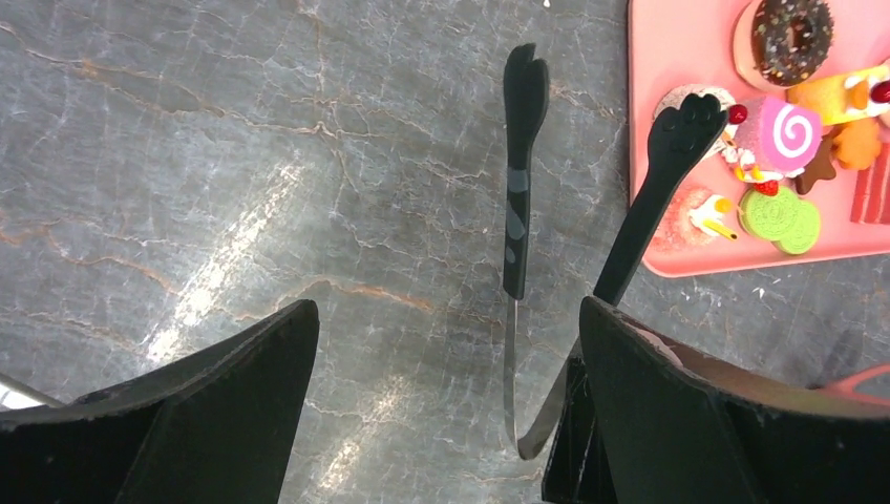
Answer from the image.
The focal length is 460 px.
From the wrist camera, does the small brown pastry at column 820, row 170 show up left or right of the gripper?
right
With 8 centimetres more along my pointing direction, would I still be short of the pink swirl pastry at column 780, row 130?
yes
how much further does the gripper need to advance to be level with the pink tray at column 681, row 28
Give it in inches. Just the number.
9.7
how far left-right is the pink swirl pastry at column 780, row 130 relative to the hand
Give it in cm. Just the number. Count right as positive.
+23.1
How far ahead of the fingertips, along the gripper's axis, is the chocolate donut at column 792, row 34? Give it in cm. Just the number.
23.7
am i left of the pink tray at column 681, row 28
yes
